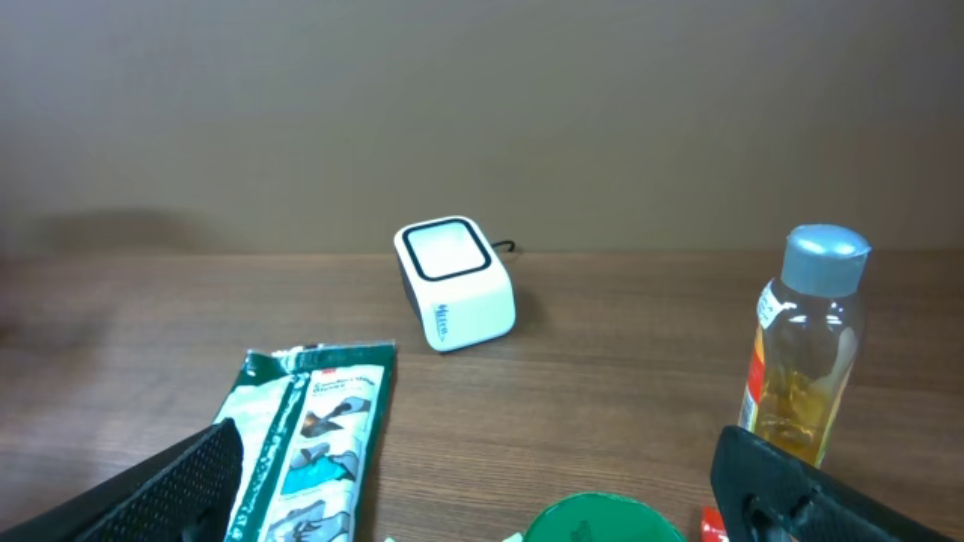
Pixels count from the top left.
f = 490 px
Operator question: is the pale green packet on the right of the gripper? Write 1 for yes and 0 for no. 0
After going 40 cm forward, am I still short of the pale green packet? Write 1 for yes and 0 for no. 0
